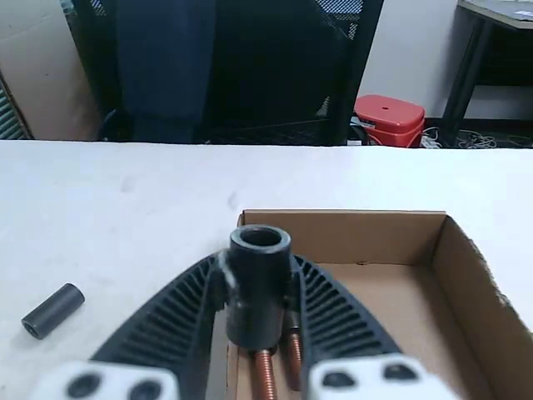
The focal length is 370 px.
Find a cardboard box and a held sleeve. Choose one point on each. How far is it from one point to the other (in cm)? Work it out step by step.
Cardboard box: pixel (441, 250), depth ≈ 27.1 cm
Held sleeve: pixel (258, 292), depth ≈ 11.9 cm
Gap across the image ≈ 12.5 cm
Depth gap = 27.1 - 11.9 = 15.2 cm
Distance = √(gap across the image² + depth gap²) = √(12.5² + 15.2²) = 19.7 cm
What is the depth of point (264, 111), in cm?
61.7
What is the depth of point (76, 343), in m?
0.23
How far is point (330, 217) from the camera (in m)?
0.27
